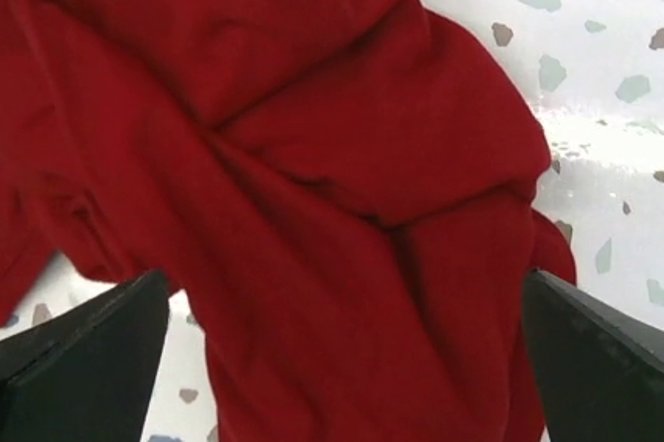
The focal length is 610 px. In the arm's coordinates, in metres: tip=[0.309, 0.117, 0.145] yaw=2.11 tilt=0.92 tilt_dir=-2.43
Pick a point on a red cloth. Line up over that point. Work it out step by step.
Red cloth: pixel (196, 86)
Spot straight below the gripper: (399, 263)
Gap right in the picture ≈ -0.076 m
Gap up in the picture ≈ 0.070 m
Picture right, in the arm's axes = (cos(yaw), sin(yaw)) = (cos(2.11), sin(2.11)) = (-0.513, 0.858)
Picture up, in the arm's axes = (-sin(yaw), cos(yaw)) = (-0.858, -0.513)
Move = gap right × picture right + gap up × picture up = -0.076 × (-0.513, 0.858) + 0.070 × (-0.858, -0.513) = (-0.021, -0.101) m
Goal = tip + move = (0.309, 0.117) + (-0.021, -0.101) = (0.288, 0.016) m
Distance to move = √((-0.021)² + (-0.101)²) = 0.103 m
Lined up before moving (within 0.02 m)? 0.103 ≥ 0.02, so no
